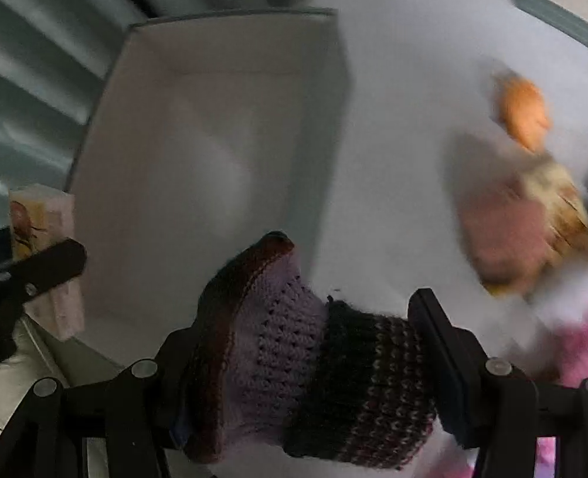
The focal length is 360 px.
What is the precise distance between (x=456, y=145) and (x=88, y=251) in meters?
0.34

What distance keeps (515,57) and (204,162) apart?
31.9 centimetres

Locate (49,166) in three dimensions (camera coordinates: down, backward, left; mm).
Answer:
(-157, -708, 588)

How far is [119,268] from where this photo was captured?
0.34 metres

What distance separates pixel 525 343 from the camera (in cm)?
23.7

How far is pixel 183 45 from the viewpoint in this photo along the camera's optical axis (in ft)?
0.98

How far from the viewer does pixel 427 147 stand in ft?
0.92

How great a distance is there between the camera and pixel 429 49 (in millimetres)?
290

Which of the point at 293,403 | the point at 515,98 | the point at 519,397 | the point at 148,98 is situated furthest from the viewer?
the point at 148,98

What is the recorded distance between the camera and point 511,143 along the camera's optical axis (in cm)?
26.0

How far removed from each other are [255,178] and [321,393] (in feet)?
0.82

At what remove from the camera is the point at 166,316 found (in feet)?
1.04

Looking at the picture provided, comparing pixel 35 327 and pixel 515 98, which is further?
pixel 35 327

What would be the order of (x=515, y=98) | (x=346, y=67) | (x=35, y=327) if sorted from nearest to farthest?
(x=515, y=98)
(x=346, y=67)
(x=35, y=327)

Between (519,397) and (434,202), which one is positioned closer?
(519,397)

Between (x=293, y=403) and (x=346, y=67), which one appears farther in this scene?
(x=346, y=67)

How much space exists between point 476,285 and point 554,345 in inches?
3.52

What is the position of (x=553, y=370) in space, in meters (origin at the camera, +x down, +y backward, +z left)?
(0.114, -0.225, -0.207)

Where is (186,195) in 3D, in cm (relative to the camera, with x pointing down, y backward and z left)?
(-3.9, -32.9, 10.1)

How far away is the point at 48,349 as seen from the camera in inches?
23.34

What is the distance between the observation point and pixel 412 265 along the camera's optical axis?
27.2 centimetres

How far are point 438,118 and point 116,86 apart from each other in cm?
29.0

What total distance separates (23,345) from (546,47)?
0.94 meters
